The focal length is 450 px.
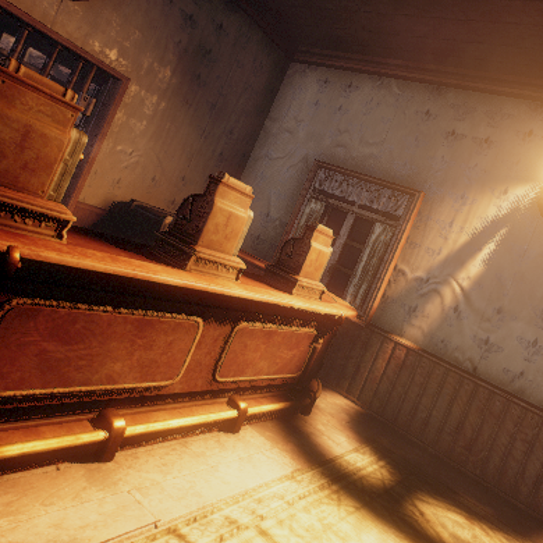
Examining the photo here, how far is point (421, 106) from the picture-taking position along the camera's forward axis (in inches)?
198

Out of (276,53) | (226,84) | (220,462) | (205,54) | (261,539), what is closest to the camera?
(261,539)

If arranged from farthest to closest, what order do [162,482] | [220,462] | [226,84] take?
[226,84]
[220,462]
[162,482]

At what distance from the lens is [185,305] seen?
2564 mm

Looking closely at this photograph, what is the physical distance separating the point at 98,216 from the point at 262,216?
80.1 inches

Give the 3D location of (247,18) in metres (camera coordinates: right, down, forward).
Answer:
(-0.28, -3.20, 5.54)

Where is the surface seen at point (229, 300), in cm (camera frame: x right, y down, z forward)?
(-25, 17, 286)

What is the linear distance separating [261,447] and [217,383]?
1.82ft

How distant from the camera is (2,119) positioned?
5.77 ft

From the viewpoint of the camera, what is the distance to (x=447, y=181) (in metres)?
4.71

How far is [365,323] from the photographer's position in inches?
192

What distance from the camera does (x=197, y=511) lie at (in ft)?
7.54

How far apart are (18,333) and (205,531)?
1181 millimetres

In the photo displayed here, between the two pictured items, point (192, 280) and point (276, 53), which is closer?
point (192, 280)

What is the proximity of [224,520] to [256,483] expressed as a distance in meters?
0.47

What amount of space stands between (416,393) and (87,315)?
351cm

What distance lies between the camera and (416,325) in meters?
4.67

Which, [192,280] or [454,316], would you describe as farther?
[454,316]

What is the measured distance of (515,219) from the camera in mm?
4237

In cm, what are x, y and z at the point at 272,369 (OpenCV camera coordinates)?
(3, 73, 345)

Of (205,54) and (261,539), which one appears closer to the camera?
(261,539)

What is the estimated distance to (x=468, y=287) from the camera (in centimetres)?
441

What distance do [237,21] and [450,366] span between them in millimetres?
4762
